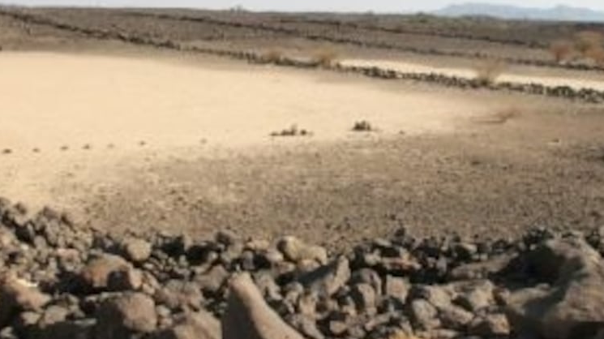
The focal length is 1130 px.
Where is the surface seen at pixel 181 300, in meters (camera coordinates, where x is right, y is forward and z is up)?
(-0.76, 7.22, -0.83)

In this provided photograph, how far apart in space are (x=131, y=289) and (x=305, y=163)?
8490 millimetres

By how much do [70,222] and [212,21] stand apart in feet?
198

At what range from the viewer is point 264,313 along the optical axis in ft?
18.8

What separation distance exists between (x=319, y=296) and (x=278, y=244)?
2.50 m

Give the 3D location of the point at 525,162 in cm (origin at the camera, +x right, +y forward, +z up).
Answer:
(328, 1635, 10)

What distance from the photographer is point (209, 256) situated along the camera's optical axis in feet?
31.3

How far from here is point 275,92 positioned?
2705 centimetres

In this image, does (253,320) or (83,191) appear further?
(83,191)

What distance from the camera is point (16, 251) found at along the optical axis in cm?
945

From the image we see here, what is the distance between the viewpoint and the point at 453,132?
19751 millimetres

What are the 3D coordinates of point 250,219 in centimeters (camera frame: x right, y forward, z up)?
(-56, 1229, -54)

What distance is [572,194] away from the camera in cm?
1373

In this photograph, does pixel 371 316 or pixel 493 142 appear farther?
pixel 493 142

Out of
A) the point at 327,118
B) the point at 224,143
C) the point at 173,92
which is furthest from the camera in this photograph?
the point at 173,92

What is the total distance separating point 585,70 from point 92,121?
2205 cm

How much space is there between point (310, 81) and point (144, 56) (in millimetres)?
11198

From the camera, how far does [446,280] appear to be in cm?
854

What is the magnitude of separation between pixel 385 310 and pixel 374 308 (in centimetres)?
9

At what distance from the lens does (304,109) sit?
23250 mm

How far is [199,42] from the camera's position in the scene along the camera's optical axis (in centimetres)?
4967

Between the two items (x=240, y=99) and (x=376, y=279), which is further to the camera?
(x=240, y=99)

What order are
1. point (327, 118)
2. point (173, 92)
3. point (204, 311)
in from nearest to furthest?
1. point (204, 311)
2. point (327, 118)
3. point (173, 92)
